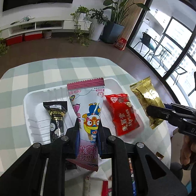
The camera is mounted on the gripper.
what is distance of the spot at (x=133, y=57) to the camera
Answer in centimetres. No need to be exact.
201 centimetres
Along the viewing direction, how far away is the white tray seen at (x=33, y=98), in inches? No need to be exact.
7 inches
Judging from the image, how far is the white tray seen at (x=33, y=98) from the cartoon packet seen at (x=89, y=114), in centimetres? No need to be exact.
17 centimetres
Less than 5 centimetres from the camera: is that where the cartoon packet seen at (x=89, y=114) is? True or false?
False
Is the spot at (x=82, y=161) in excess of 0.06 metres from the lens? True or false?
True
